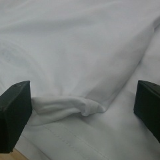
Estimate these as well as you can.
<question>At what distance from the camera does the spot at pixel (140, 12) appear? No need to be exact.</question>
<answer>13 cm</answer>
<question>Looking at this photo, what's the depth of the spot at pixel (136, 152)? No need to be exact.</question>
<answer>8 cm</answer>
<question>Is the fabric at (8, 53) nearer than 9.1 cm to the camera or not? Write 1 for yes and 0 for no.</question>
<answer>0</answer>
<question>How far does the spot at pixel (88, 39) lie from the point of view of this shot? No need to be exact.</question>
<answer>13 cm</answer>
